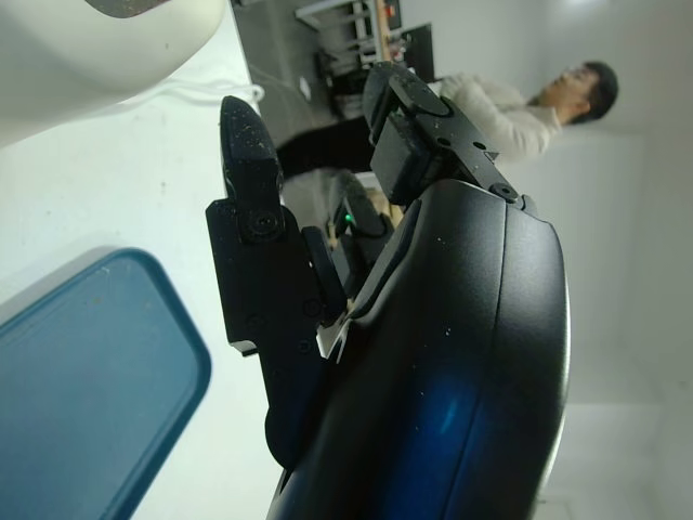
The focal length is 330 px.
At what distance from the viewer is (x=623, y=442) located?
2662mm

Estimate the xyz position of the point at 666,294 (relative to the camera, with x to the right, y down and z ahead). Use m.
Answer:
(2.479, 0.297, 2.369)

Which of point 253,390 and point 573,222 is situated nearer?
point 253,390

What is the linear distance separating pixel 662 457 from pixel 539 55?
3428 mm

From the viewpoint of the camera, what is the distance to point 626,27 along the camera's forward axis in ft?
7.677

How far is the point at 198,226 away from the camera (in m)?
0.324

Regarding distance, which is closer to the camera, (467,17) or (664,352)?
(664,352)

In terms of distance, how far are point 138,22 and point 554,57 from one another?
12.013 feet

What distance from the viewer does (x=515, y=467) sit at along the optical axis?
57 millimetres

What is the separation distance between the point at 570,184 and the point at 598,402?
1916mm

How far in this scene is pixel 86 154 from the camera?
228 millimetres

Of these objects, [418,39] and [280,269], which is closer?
[280,269]

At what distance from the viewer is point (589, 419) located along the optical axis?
9.283ft

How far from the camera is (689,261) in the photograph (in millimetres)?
2172

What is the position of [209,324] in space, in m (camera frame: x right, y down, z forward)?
(-0.126, 0.070, 0.327)

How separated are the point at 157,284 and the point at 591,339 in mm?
3842

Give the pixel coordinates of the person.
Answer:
[487, 109]

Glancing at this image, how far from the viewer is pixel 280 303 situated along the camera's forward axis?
0.249 ft
